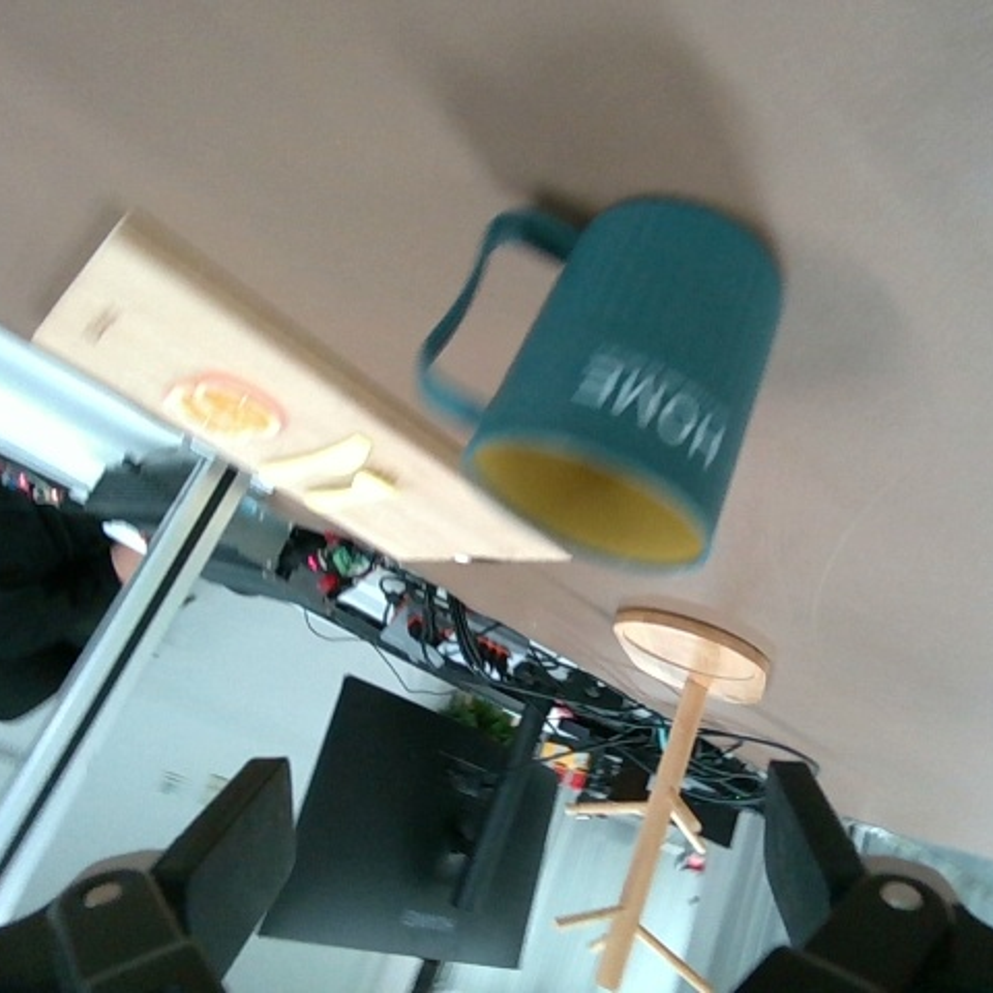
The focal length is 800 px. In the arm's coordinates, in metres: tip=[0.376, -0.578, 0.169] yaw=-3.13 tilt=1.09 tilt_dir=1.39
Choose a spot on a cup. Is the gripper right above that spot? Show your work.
Cup: at (615, 416)
Where the gripper would land: (757, 182)
Offset right in the picture ≈ -0.015 m
Offset up in the picture ≈ -0.009 m
Picture right, in the arm's axes = (cos(yaw), sin(yaw)) = (cos(-3.13), sin(-3.13)) = (-1.000, -0.012)
Picture up, in the arm's axes = (-sin(yaw), cos(yaw)) = (0.012, -1.000)
Move = offset right * picture right + offset up * picture up = -0.015 * (-1.000, -0.012) + (-0.009) * (0.012, -1.000) = (0.015, 0.009) m
Goal = tip + move = (0.376, -0.578) + (0.015, 0.009) = (0.391, -0.569) m
Distance to move = sqrt(0.015^2 + 0.009^2) = 0.017 m
Lined up (within 0.02 m)? 0.017 < 0.02, so yes
